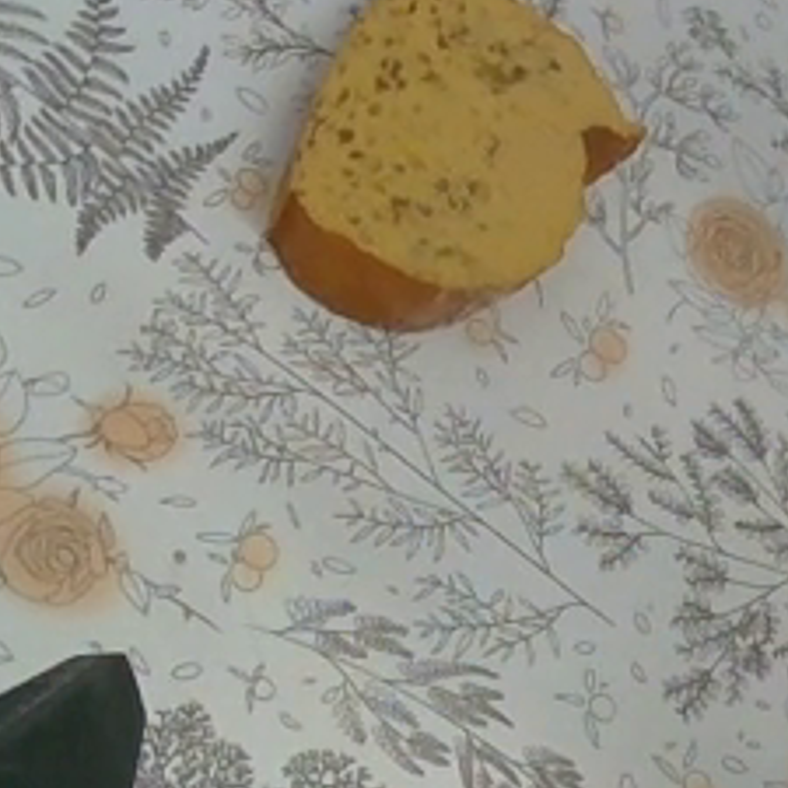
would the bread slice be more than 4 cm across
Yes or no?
yes

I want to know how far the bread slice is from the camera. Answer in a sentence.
The depth is 39.7 cm.

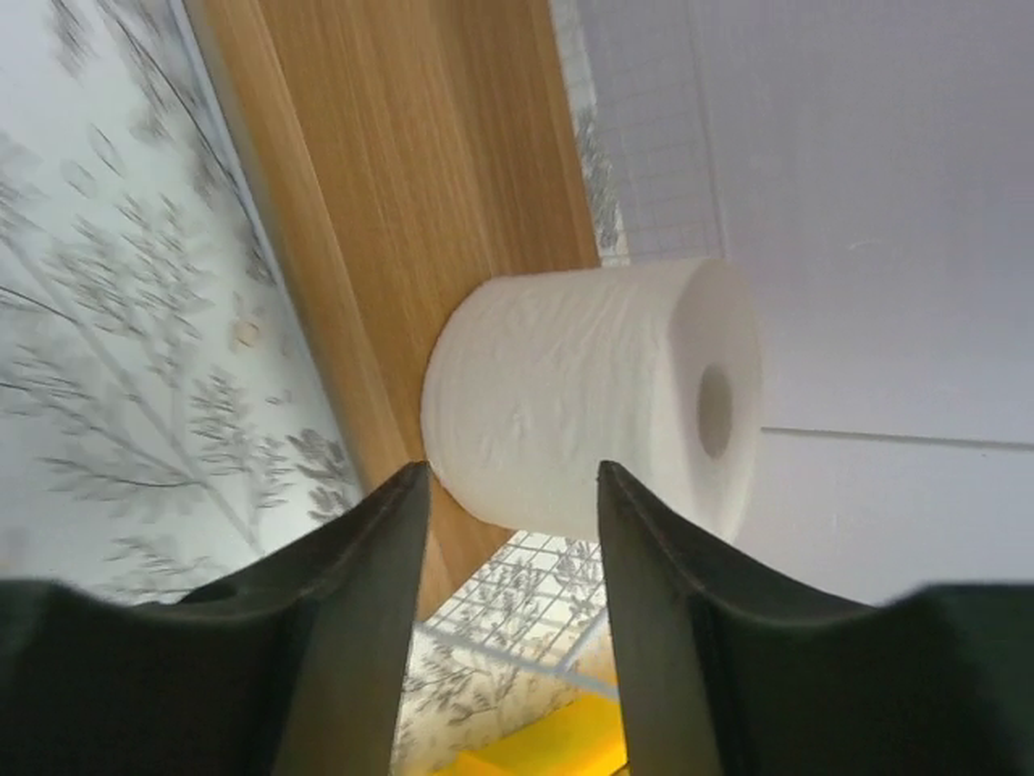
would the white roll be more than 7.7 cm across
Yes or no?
yes

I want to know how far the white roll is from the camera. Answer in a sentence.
The depth is 21.7 cm.

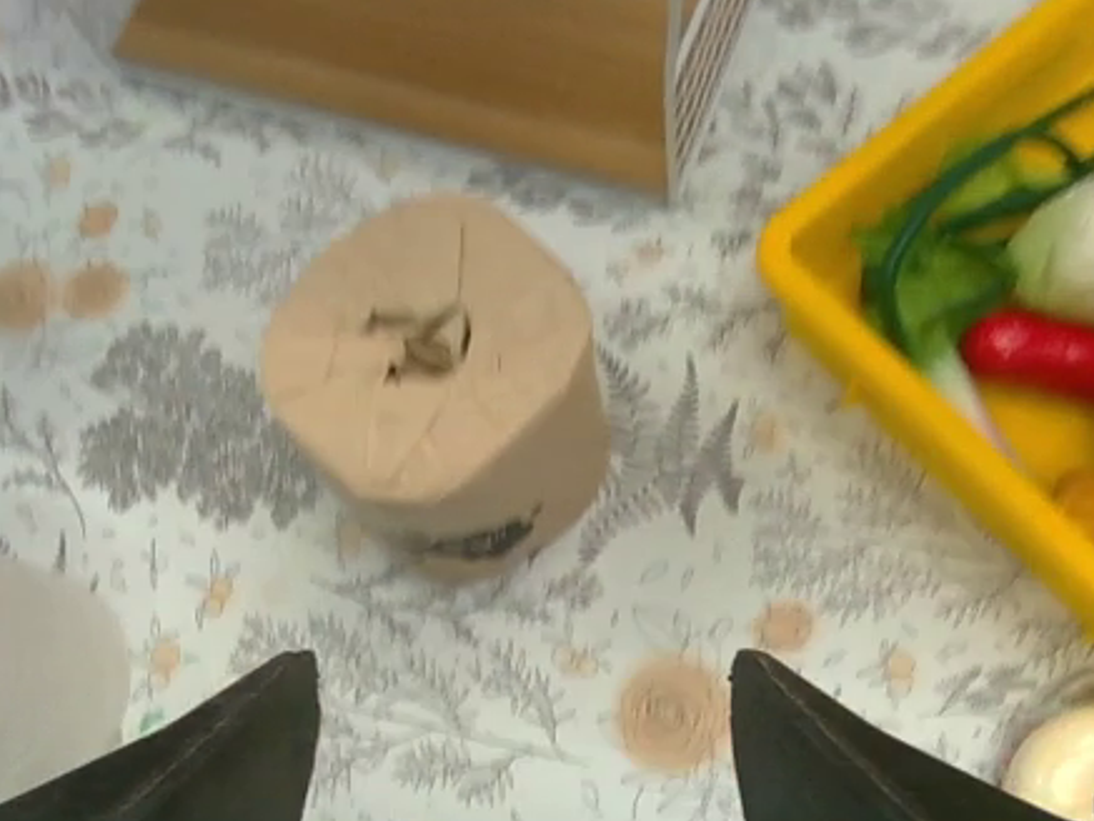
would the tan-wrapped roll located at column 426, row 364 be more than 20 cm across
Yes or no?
no

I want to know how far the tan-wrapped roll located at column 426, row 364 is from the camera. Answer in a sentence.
The depth is 31.4 cm.

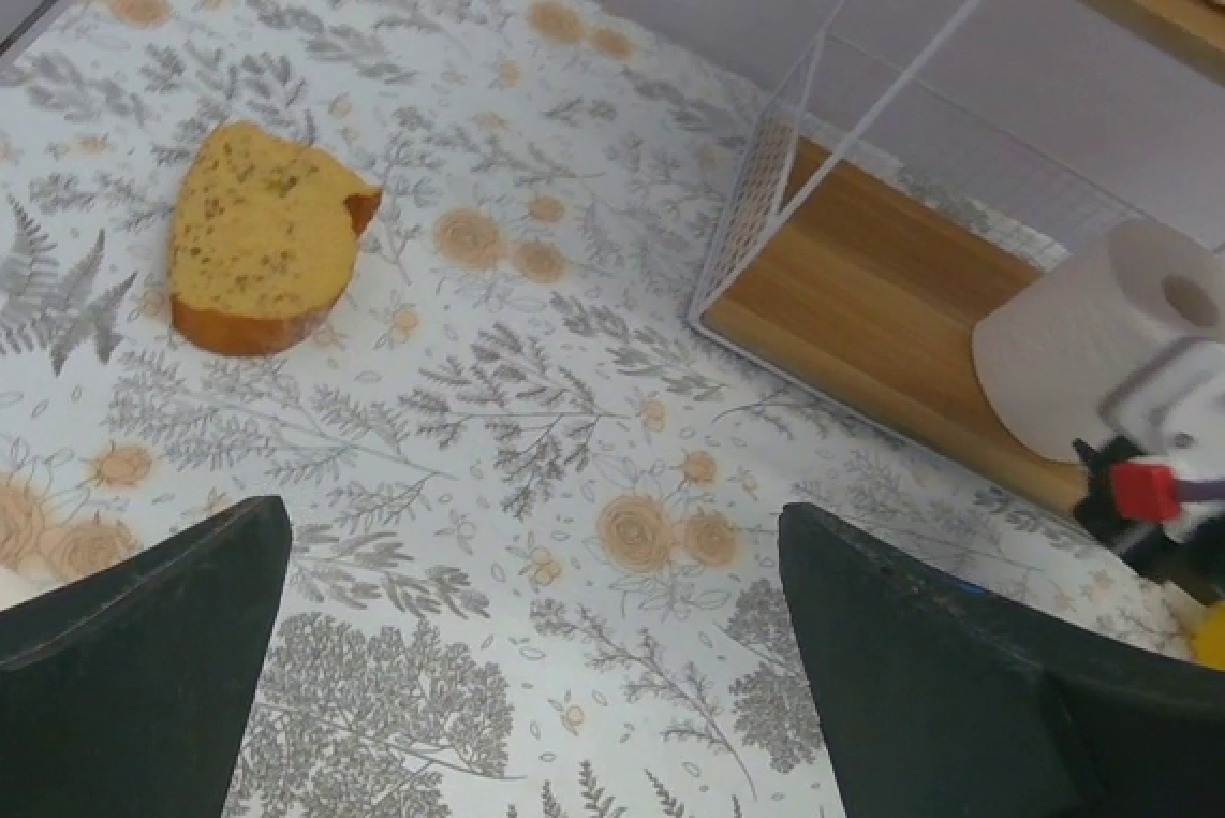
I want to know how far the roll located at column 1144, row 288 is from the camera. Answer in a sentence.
The depth is 44.3 cm.

